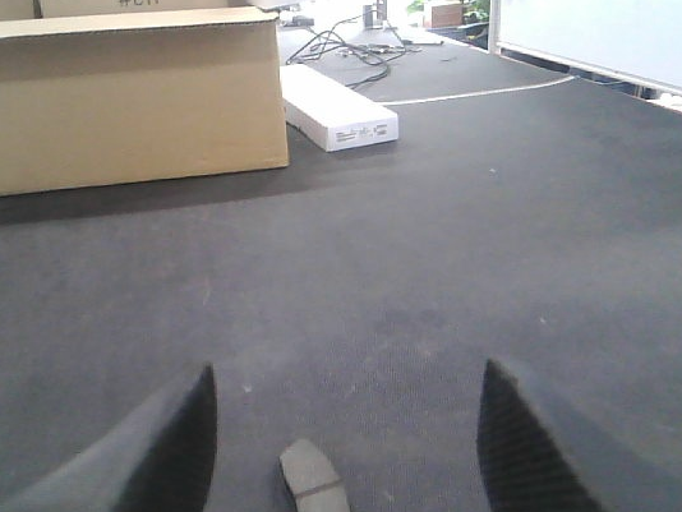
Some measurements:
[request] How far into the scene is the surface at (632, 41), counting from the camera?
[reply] The z-distance from the camera to the surface at (632, 41) is 132.7 centimeters.
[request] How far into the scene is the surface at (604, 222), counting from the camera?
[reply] The z-distance from the camera to the surface at (604, 222) is 76.4 centimeters.
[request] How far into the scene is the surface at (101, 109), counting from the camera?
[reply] The z-distance from the camera to the surface at (101, 109) is 90.8 centimeters.
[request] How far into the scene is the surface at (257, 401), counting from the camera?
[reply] The z-distance from the camera to the surface at (257, 401) is 50.3 centimeters.
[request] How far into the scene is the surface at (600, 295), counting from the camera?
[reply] The z-distance from the camera to the surface at (600, 295) is 61.6 centimeters.
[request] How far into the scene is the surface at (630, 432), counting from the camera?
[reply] The z-distance from the camera to the surface at (630, 432) is 45.0 centimeters.
